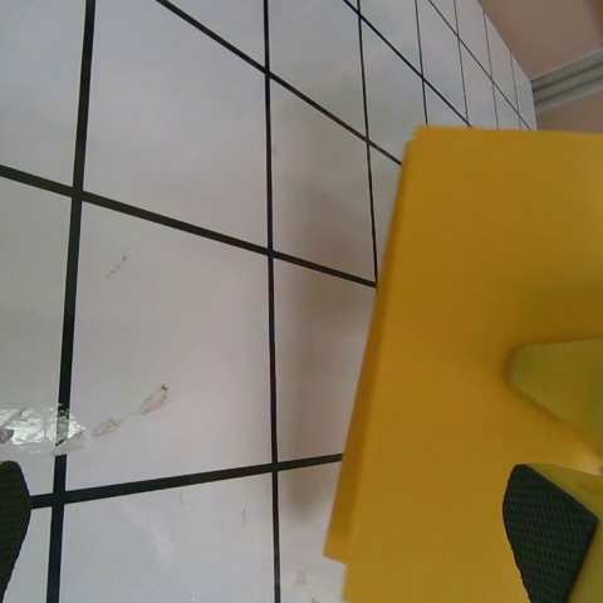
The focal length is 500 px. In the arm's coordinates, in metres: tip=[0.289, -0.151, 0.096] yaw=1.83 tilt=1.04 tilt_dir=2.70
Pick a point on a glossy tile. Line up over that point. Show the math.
Glossy tile: pixel (195, 543)
Where the gripper would land: (51, 465)
Offset right in the picture ~ 0.059 m
Offset up in the picture ~ -0.030 m
Picture right, in the arm's axes = (cos(yaw), sin(yaw)) = (cos(1.83), sin(1.83)) = (-0.256, 0.967)
Picture up, in the arm's axes = (-sin(yaw), cos(yaw)) = (-0.967, -0.256)
Move = offset right * picture right + offset up * picture up = 0.059 * (-0.256, 0.967) + (-0.030) * (-0.967, -0.256) = (0.014, 0.065) m
Goal = tip + move = (0.289, -0.151) + (0.014, 0.065) = (0.303, -0.086) m
Length of the move = sqrt(0.014**2 + 0.065**2) = 0.066 m
Lined up before the move (within 0.02 m)? 0.066 >= 0.02, so no
